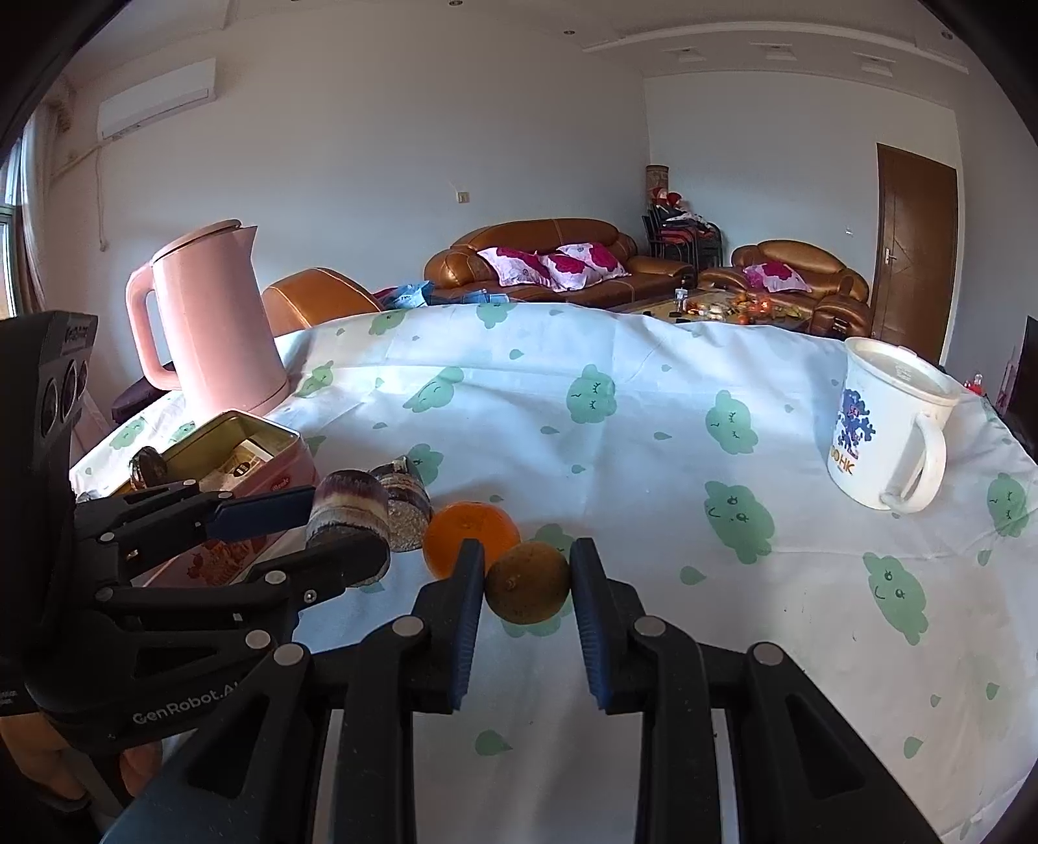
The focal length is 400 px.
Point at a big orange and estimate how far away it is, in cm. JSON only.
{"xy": [462, 520], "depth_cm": 18.1}
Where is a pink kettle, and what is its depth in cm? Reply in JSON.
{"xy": [228, 364], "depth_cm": 33.6}
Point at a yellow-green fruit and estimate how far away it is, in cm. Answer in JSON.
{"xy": [527, 582], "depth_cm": 10.9}
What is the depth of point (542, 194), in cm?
289.1
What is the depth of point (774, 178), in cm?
262.1
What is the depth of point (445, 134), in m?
2.18
